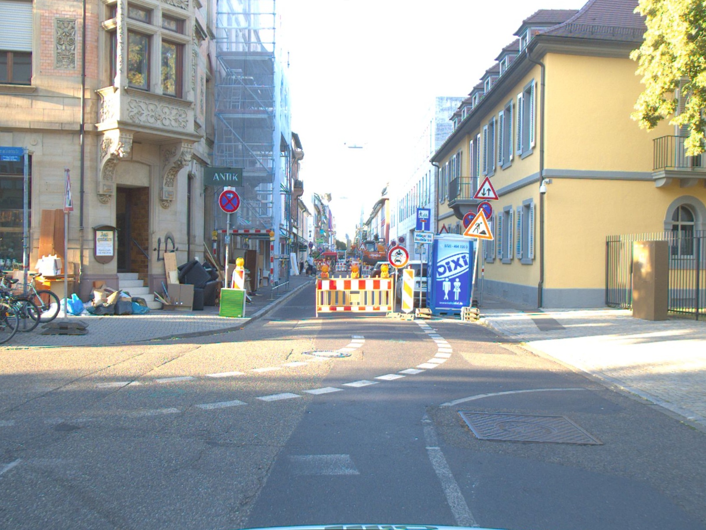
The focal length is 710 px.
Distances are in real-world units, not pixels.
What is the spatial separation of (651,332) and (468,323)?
4792mm

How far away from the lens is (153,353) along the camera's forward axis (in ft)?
38.2

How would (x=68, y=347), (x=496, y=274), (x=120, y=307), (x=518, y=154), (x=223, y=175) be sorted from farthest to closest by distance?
(x=496, y=274)
(x=518, y=154)
(x=223, y=175)
(x=120, y=307)
(x=68, y=347)

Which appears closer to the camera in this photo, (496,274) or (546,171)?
(546,171)

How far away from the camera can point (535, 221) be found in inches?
921

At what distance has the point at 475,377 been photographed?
999cm

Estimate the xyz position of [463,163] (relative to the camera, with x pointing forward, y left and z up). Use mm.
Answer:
(37746, -5868, 5121)

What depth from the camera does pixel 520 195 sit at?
2560 centimetres

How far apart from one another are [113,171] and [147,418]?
13.1 meters

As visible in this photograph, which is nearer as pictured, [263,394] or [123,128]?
[263,394]

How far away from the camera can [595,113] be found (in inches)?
876

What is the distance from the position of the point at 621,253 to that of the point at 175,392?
18.1m

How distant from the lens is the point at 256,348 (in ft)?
41.0

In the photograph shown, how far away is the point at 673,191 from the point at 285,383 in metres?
18.4

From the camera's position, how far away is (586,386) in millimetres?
9498

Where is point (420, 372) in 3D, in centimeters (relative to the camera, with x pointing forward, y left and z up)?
(1012, -95, -145)

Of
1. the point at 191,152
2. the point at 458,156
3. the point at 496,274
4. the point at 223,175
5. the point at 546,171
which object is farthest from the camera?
the point at 458,156

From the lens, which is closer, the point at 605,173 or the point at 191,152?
the point at 191,152

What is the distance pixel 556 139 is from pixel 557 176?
3.66ft

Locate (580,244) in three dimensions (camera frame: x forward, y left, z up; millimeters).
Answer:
(22451, -7147, 628)

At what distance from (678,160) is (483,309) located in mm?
7784

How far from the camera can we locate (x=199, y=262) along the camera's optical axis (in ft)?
76.1

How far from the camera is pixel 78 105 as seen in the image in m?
18.3
